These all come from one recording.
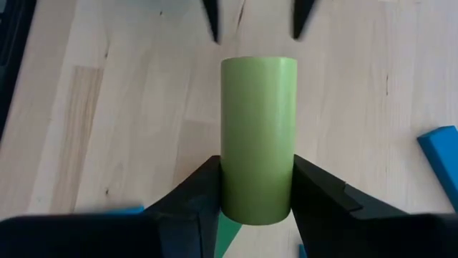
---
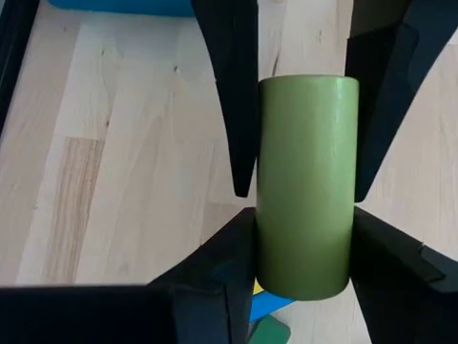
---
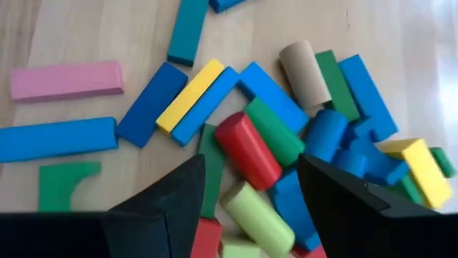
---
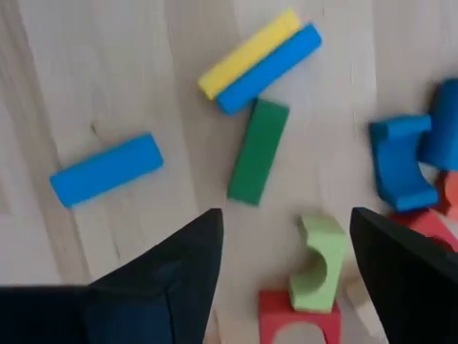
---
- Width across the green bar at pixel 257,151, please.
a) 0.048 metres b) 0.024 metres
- b
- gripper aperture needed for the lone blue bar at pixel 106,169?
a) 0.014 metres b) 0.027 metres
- b
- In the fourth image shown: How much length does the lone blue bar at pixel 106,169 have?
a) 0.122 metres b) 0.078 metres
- b
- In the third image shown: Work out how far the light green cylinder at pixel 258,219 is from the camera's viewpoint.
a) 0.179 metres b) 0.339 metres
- a
